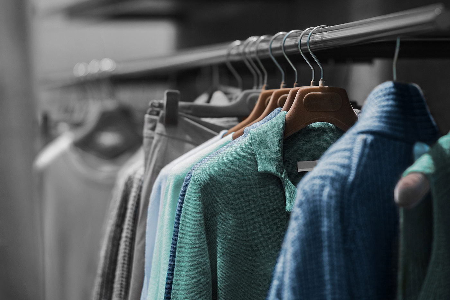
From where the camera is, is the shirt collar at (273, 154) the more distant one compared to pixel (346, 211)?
Yes.
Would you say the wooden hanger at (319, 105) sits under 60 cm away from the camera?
No.
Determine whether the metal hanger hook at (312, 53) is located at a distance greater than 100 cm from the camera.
No.
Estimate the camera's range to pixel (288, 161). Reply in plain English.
The distance from the camera to pixel (288, 161) is 89.6 cm.
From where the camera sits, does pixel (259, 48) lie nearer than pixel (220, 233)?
No.
